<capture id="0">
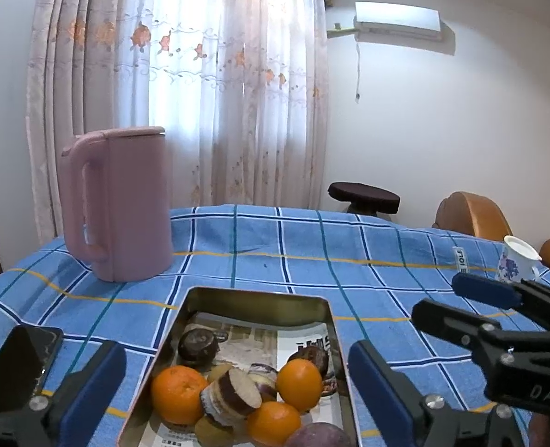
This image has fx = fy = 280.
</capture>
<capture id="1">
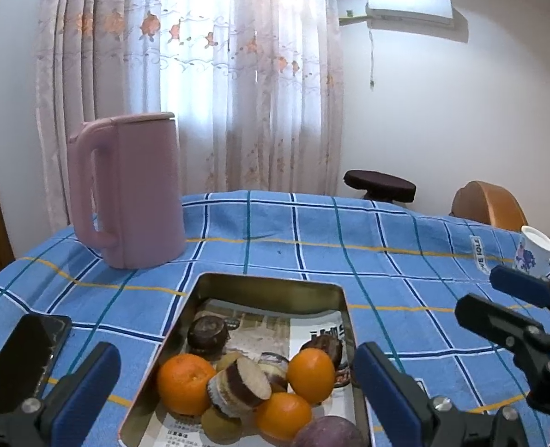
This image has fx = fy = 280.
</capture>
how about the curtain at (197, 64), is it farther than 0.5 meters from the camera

Yes

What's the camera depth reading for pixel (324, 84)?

2.149 meters

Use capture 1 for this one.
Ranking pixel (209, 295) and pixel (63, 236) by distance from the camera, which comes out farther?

Pixel (63, 236)

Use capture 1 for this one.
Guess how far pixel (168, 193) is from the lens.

0.374 meters

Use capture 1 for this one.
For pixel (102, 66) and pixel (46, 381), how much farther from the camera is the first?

0.571 meters

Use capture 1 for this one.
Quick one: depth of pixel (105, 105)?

0.790 meters

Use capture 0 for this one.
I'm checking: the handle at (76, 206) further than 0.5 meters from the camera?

No

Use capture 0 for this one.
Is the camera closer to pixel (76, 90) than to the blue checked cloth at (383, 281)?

No

